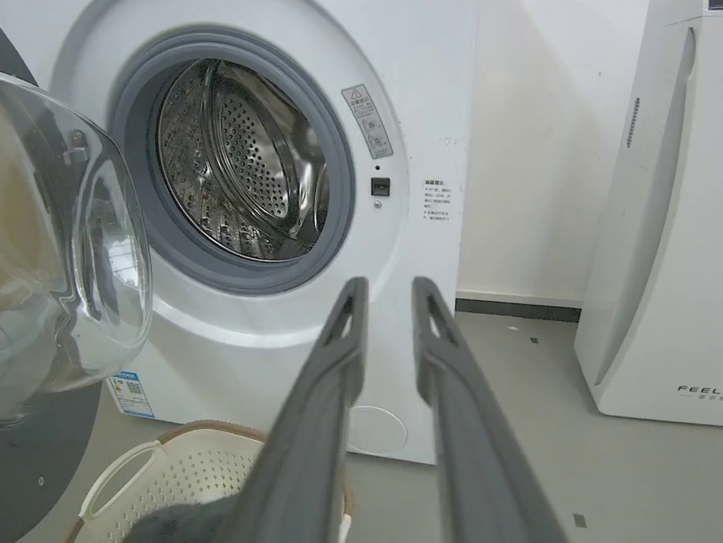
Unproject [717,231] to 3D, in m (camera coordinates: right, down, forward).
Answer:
(0.501, -0.057, 0.503)

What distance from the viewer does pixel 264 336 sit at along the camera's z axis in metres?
0.594

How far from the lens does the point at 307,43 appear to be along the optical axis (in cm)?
40.5

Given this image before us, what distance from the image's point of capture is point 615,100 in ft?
2.493

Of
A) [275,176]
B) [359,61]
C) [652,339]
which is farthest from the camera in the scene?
[275,176]

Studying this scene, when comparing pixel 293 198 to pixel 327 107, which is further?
pixel 293 198

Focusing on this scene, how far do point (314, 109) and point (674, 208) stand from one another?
50.7 cm

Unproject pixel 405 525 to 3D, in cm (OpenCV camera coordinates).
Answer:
(6.6, 37.8, 57.3)

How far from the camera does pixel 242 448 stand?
1.848ft

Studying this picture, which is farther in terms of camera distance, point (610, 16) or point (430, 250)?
point (610, 16)

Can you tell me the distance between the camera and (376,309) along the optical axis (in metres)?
0.510

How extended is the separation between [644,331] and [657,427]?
0.234m

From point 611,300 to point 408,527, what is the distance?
20.28 inches

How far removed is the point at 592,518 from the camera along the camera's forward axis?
1.832 feet

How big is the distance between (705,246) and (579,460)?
0.403 metres

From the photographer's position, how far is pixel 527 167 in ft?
2.822

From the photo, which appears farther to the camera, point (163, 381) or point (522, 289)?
point (522, 289)

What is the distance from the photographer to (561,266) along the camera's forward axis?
939mm

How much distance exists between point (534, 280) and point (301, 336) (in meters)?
0.671

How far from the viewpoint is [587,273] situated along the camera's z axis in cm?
92.7

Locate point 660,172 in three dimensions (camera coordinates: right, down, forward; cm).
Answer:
(43.4, -14.4, 52.8)

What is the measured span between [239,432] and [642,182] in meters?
0.709

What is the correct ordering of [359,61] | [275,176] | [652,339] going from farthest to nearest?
1. [275,176]
2. [652,339]
3. [359,61]
